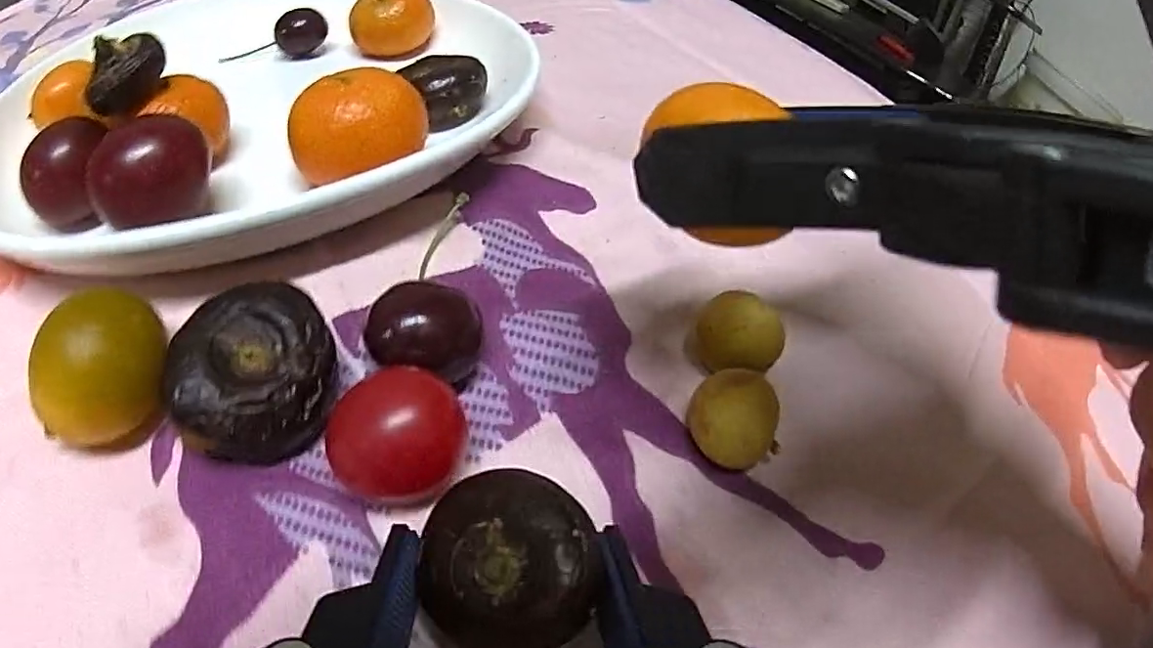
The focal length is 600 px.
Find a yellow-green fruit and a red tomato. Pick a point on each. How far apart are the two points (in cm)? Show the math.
Yellow-green fruit: at (98, 366), depth ≈ 11.7 cm
Red tomato: at (396, 431), depth ≈ 11.9 cm
Offset across the image ≈ 7.4 cm
Depth offset = 11.9 − 11.7 = 0.2 cm
Distance = √(offset across the image² + depth offset²) = √(7.4² + 0.2²) = 7.4 cm
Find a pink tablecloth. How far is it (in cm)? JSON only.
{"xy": [855, 634], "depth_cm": 12.2}
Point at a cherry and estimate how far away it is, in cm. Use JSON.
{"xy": [422, 333], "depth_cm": 14.0}
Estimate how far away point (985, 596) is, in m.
0.127
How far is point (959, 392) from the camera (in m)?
0.174
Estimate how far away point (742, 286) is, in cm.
19.2
